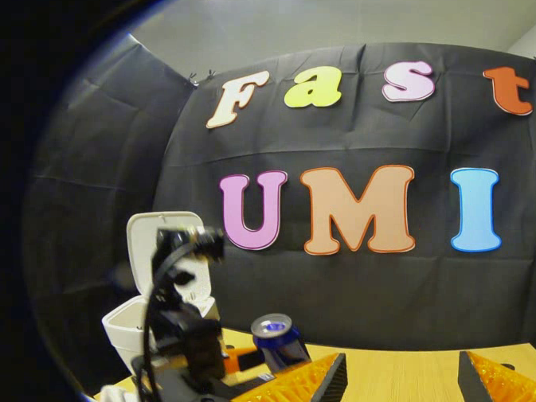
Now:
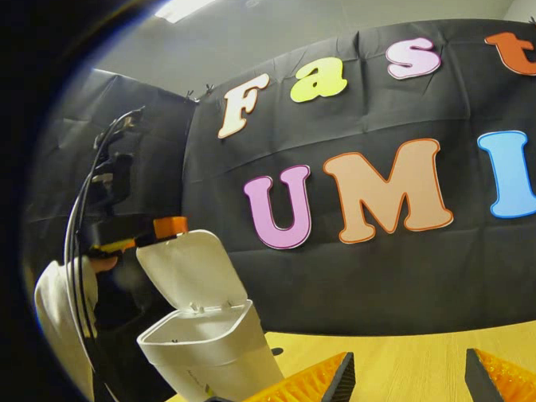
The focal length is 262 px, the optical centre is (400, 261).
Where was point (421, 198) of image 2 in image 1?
[388, 222]
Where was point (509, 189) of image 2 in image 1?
[472, 224]
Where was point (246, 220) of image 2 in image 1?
[216, 215]
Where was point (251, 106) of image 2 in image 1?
[244, 101]
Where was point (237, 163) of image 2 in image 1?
[219, 156]
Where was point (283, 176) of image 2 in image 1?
[261, 178]
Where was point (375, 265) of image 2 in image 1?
[334, 278]
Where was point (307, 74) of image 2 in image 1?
[305, 79]
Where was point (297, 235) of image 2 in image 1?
[264, 238]
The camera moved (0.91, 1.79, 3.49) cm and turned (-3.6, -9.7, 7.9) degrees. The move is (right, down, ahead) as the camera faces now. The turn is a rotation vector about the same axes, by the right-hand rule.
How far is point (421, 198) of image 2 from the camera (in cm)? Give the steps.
Match in image 1: (388, 222)
Lens distortion: too large to triangulate
Depth ~ 69.6 cm
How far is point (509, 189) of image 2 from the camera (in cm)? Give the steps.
Match in image 1: (472, 224)
Lens distortion: too large to triangulate
Depth ~ 65.1 cm
